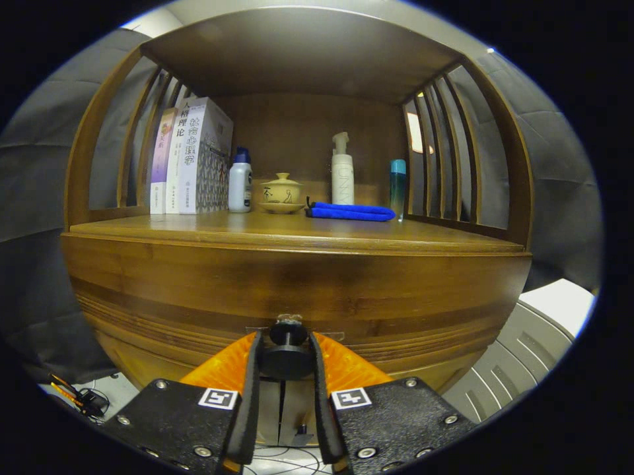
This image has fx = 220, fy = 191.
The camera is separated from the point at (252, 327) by 144 mm.
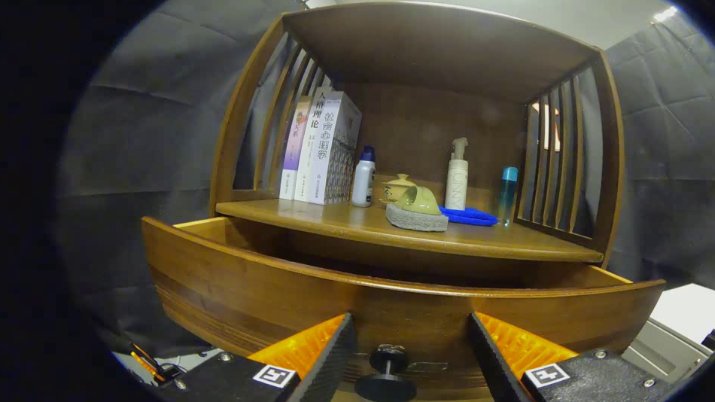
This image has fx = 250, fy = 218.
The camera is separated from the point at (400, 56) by 429 mm.
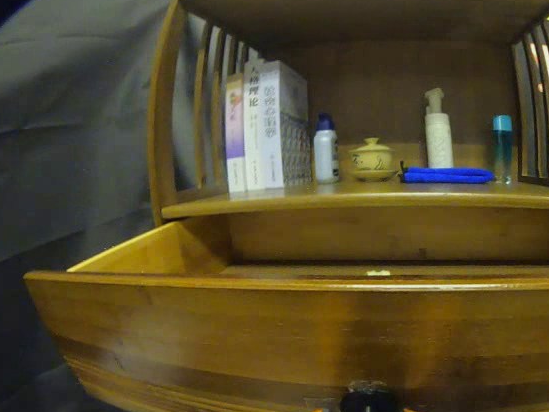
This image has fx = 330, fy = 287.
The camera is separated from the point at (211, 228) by 452 mm.
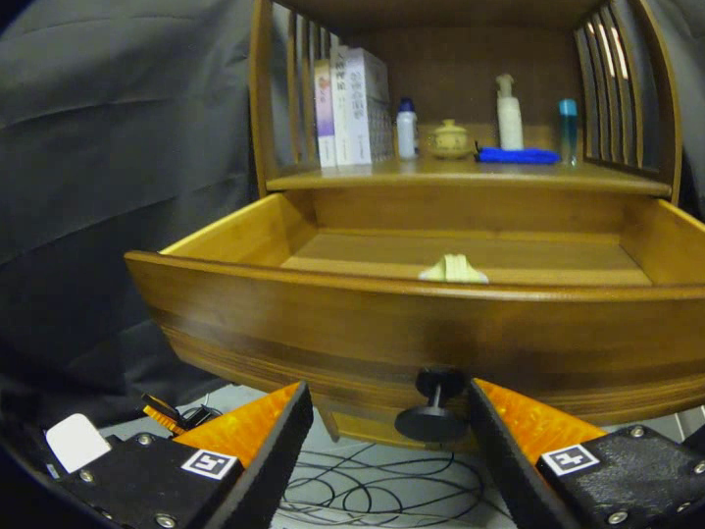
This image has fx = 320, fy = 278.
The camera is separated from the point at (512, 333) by 128 mm.
